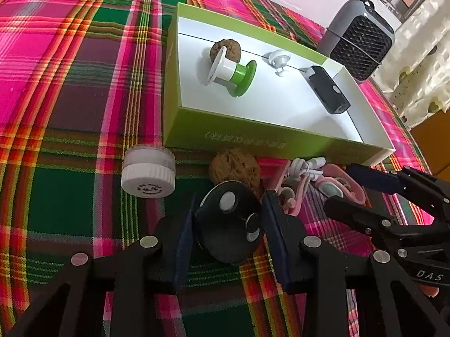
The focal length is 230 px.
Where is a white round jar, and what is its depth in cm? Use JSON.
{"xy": [149, 171], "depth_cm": 10.0}
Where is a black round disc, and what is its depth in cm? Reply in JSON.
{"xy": [225, 233], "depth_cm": 11.0}
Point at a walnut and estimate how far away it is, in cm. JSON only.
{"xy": [233, 168], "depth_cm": 12.7}
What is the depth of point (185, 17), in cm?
21.1
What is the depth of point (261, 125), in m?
0.136
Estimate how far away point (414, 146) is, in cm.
37.6
